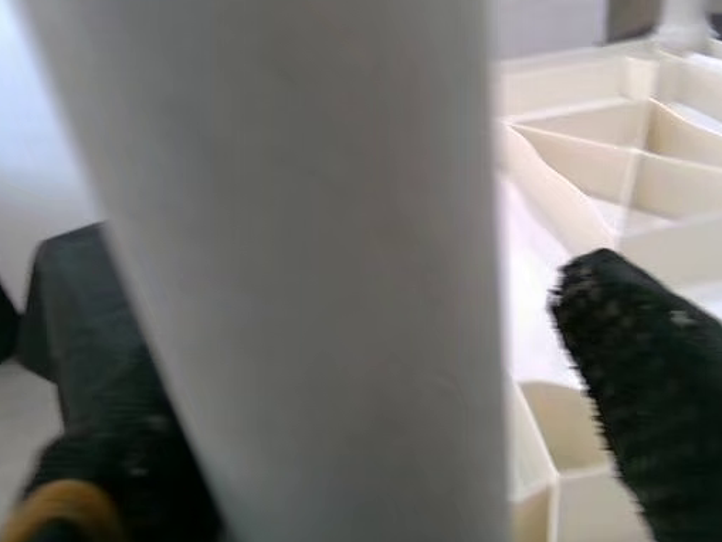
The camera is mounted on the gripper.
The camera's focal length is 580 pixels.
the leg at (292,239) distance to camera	0.050 meters.
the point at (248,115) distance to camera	0.045 meters.
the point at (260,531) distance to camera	0.063 meters.
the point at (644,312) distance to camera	0.076 meters.
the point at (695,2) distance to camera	0.418 meters.
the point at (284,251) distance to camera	0.050 meters.
